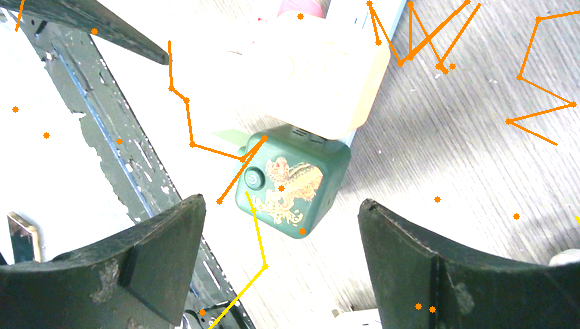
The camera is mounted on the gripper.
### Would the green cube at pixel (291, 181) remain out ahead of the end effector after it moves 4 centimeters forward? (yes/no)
No

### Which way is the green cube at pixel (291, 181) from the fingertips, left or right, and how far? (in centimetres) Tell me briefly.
Should be 0.6 centimeters to the right.

